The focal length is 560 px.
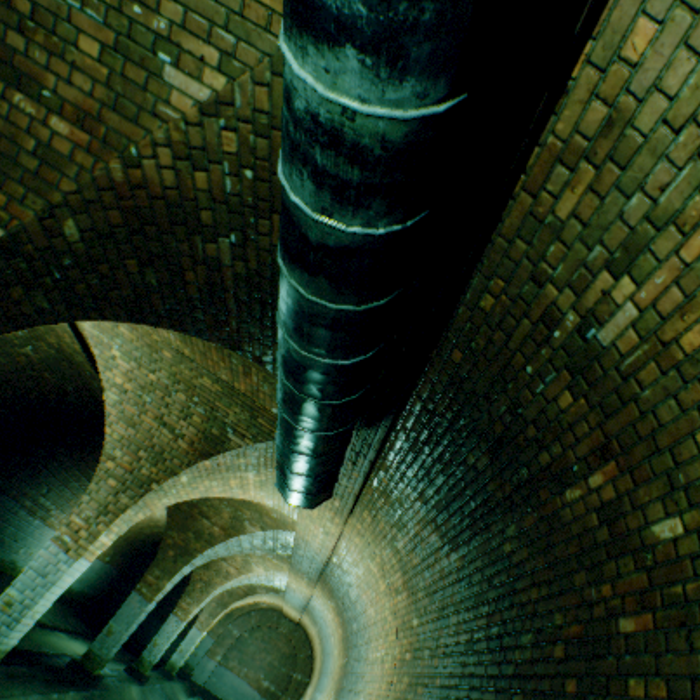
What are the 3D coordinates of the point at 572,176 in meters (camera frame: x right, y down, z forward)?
(0.99, -0.75, 2.48)

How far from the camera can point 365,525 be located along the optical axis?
25.7 ft

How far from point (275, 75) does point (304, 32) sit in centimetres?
140

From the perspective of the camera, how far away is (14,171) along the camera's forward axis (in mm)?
3577

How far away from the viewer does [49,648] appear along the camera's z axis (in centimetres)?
1448

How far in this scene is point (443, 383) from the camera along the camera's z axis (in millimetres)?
4181

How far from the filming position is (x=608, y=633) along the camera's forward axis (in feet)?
8.60

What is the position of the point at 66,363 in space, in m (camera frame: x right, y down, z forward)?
(-5.27, 0.33, 10.87)

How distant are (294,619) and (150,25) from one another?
949 inches

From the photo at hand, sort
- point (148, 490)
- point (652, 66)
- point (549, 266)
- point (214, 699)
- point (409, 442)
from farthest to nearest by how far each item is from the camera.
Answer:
point (214, 699), point (148, 490), point (409, 442), point (549, 266), point (652, 66)

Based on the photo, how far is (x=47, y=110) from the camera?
3.50 meters

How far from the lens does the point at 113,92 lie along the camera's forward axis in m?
3.34

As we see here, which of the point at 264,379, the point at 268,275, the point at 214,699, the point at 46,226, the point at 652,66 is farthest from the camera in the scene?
the point at 214,699

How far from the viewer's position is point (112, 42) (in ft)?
10.7

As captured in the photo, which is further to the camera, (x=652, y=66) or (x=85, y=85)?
(x=85, y=85)

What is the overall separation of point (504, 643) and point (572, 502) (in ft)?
4.90

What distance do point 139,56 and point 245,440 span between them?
496 cm

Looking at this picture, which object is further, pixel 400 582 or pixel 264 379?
pixel 400 582

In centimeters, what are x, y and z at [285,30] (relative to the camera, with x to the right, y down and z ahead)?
(-18, -94, 179)

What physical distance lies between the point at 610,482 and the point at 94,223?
3.46 metres

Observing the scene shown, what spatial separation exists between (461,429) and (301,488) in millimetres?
1666

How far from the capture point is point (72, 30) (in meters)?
3.34

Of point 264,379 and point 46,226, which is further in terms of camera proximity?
point 264,379
